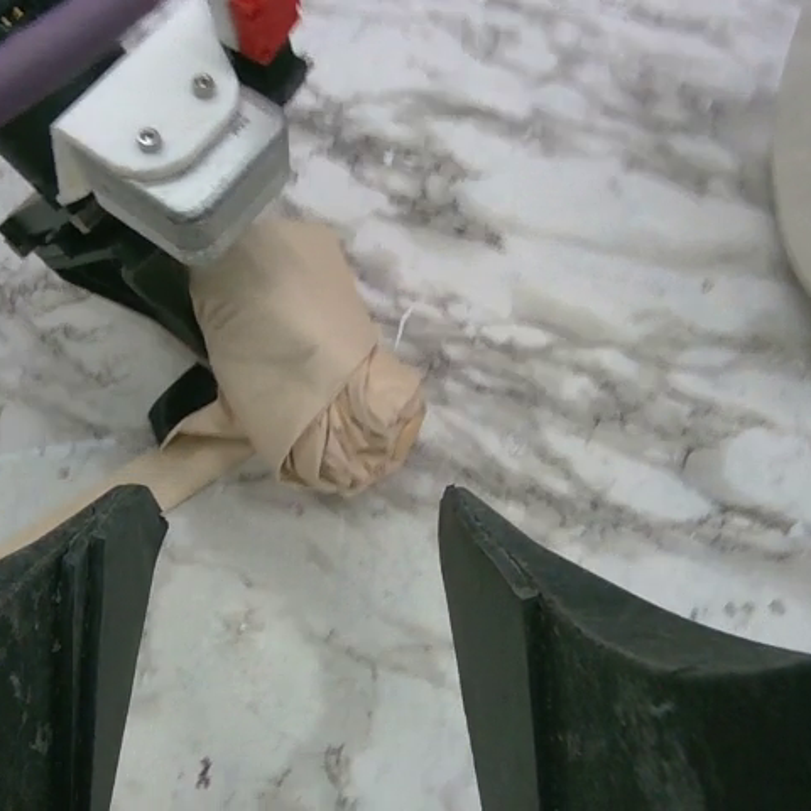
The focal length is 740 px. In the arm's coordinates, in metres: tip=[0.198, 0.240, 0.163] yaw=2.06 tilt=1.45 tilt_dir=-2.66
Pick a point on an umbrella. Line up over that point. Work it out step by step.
Umbrella: pixel (318, 381)
Where the gripper would land: (310, 681)
Offset right in the picture ≈ 0.003 m
Offset up in the picture ≈ 0.093 m
Picture right, in the arm's axes = (cos(yaw), sin(yaw)) = (cos(2.06), sin(2.06)) = (-0.470, 0.883)
Picture up, in the arm's axes = (-sin(yaw), cos(yaw)) = (-0.883, -0.470)
Move = offset right × picture right + offset up × picture up = 0.003 × (-0.470, 0.883) + 0.093 × (-0.883, -0.470) = (-0.084, -0.041) m
Goal = tip + move = (0.198, 0.240) + (-0.084, -0.041) = (0.114, 0.199) m
Distance to move = √((-0.084)² + (-0.041)²) = 0.093 m
Lined up already (within 0.02 m)? 0.093 ≥ 0.02, so no
